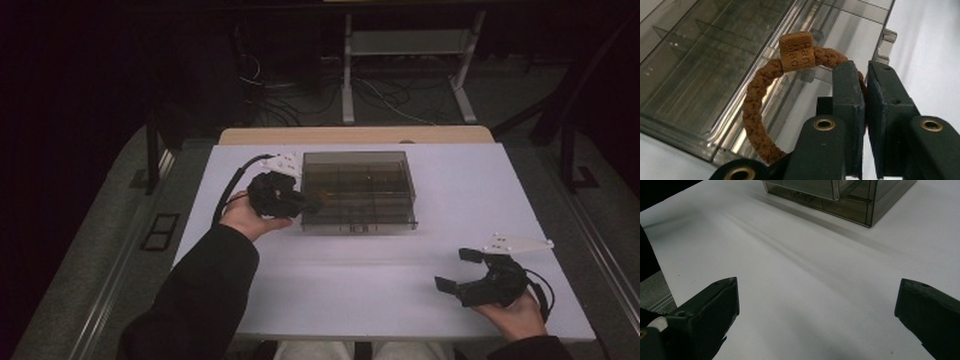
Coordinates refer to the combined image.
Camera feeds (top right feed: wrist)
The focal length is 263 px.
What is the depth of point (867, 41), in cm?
30.7
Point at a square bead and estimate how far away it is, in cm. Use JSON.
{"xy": [796, 51], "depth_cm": 10.1}
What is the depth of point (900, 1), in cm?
34.3
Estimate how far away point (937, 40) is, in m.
0.316
